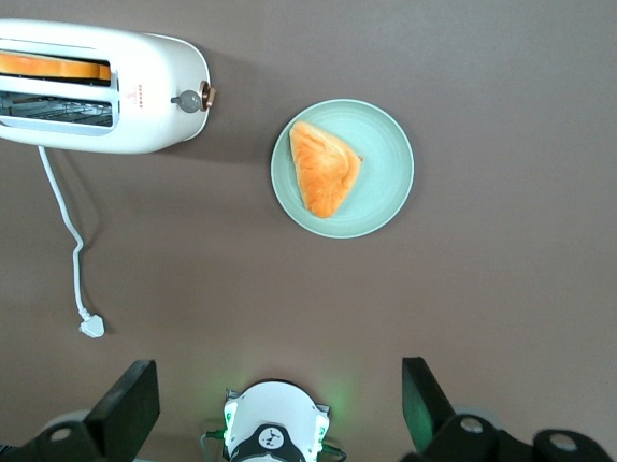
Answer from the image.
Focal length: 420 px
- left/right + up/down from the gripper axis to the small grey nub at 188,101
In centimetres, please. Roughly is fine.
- 12 cm left, then 14 cm up
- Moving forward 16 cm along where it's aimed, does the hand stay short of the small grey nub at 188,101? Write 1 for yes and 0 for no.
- 1
